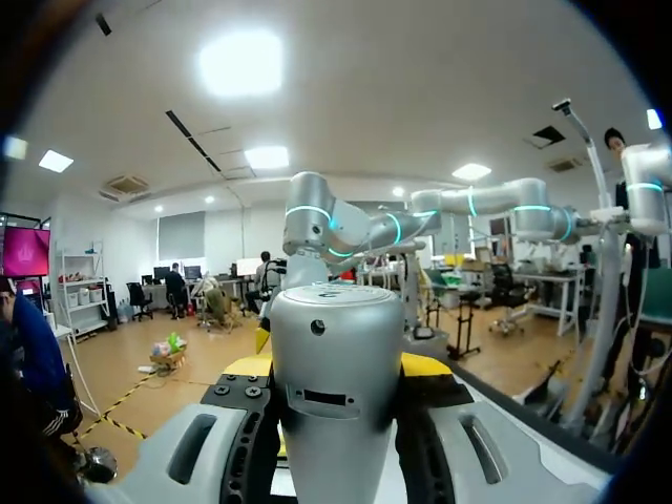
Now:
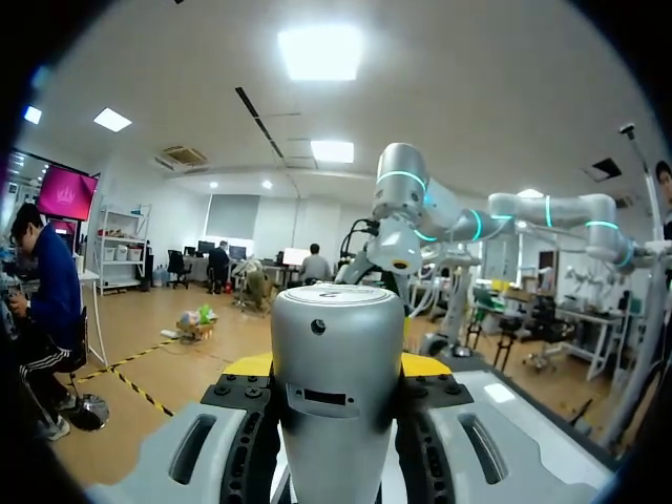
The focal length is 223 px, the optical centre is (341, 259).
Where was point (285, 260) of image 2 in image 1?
[239, 272]
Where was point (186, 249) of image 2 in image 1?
[143, 278]
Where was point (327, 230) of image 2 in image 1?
[274, 235]
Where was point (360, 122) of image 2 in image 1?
[290, 126]
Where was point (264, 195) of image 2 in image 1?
[208, 211]
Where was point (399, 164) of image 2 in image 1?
[302, 197]
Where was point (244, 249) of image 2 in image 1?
[198, 268]
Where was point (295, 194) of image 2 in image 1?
[238, 205]
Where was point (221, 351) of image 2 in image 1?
[196, 375]
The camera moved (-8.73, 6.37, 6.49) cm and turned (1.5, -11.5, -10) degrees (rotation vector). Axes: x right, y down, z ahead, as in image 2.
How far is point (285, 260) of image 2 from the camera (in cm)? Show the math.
Same point in image 1: (239, 272)
Lens distortion: too large to triangulate
Depth by eye ≈ 452.3 cm
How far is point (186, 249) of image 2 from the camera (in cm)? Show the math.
Same point in image 1: (143, 278)
Lens distortion: too large to triangulate
Depth by eye ≈ 439.6 cm
